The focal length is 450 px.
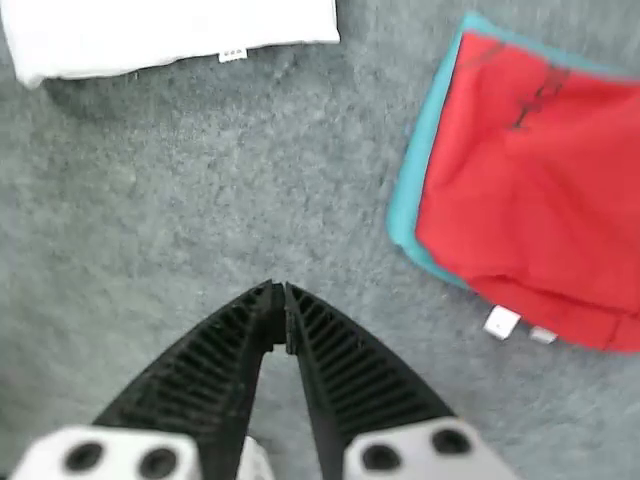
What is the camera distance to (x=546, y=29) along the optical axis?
0.880 feet

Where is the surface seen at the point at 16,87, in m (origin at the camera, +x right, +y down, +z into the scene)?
(-0.163, -0.080, 0.248)

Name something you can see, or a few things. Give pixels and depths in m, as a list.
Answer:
- teal shirt (405, 204): 0.252 m

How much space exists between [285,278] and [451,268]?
9.6 cm

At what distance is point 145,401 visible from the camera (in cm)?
8.6

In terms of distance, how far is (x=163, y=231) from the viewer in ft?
0.867

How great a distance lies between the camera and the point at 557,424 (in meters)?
0.303

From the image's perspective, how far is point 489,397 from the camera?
29.5cm

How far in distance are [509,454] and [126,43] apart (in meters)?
0.342

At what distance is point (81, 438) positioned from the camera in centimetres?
7.4

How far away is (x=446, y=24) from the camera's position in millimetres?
261

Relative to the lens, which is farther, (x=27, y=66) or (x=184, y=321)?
(x=184, y=321)

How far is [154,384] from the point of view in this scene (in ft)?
0.299

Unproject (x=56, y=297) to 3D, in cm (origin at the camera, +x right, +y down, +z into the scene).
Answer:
(-15.0, 3.7, 26.5)

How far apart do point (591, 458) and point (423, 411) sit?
304 millimetres

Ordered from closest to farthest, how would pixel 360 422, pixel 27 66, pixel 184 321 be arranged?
pixel 360 422 → pixel 27 66 → pixel 184 321

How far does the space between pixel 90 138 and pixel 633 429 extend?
0.394m

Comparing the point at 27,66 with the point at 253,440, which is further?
the point at 253,440
